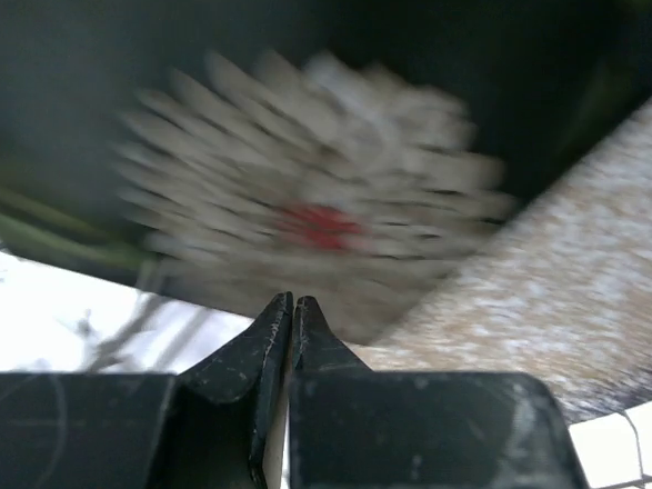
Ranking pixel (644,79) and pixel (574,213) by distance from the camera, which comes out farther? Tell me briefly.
Of pixel (644,79) and pixel (574,213), the more distant from the viewpoint is pixel (574,213).
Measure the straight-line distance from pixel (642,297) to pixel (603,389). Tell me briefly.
The vector from pixel (642,297) to pixel (603,389) has a length of 65 mm.
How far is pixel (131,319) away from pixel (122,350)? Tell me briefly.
Measured in 3D, the distance from pixel (131,319) to pixel (122,350) is 21 mm.
